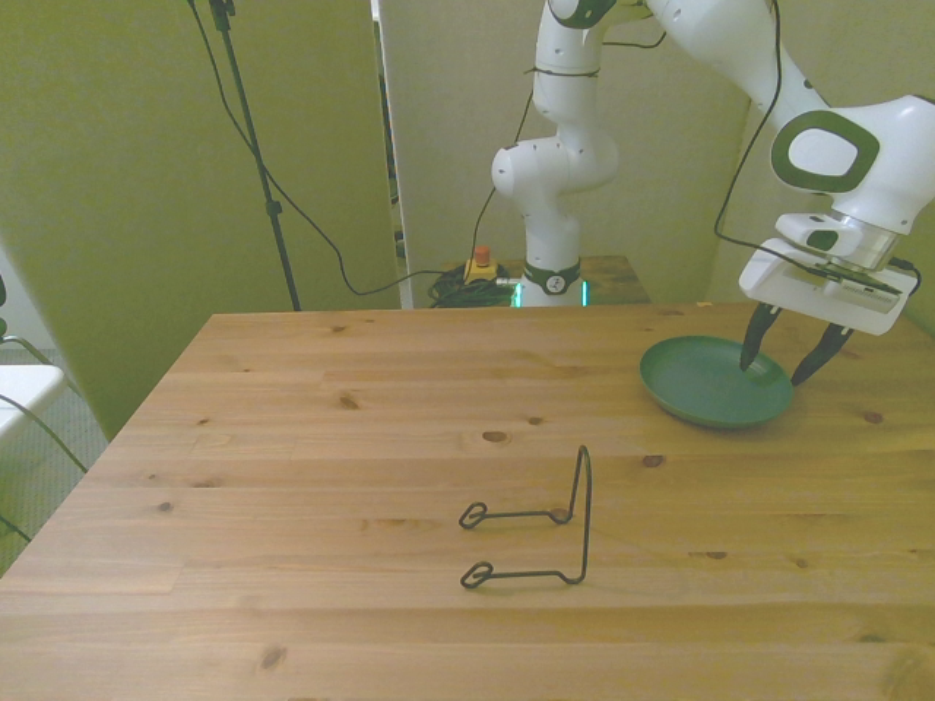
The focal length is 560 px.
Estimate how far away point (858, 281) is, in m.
0.68
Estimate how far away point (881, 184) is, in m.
0.61
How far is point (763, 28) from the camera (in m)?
0.70
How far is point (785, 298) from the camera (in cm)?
69.3
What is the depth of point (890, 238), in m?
0.63
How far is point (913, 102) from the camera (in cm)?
59.4
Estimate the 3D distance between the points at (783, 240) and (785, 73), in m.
0.24
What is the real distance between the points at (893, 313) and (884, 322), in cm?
1.4
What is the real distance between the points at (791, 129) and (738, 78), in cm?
15.4
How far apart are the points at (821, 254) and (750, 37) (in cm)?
29.0
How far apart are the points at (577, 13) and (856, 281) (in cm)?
50.6
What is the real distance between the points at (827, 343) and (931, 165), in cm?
23.2
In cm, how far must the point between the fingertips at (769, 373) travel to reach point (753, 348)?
5.7
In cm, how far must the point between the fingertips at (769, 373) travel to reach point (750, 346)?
6.1
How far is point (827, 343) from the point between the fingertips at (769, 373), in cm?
7.7
